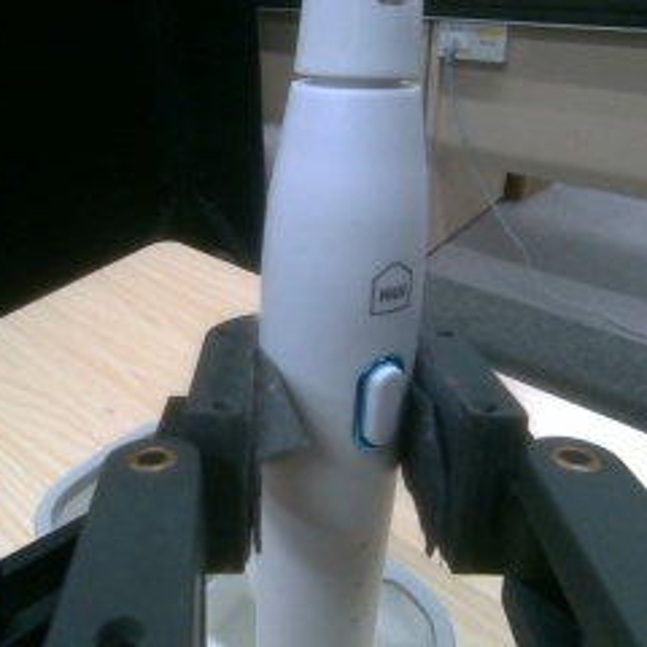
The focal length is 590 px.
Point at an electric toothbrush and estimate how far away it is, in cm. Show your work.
Position in the image: (338, 311)
Edges: (259, 320), (418, 326)
Size in pixels = sqrt((418 - 259)^2 + (326 - 320)^2) = 159 px
Actual size: about 2.4 cm
Distance = focal length * actual size / size in pixels = 590 * 2.4 / 159 = 8.9 cm
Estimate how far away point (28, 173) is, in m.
0.921
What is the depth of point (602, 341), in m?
1.468
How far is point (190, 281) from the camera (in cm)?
55.7
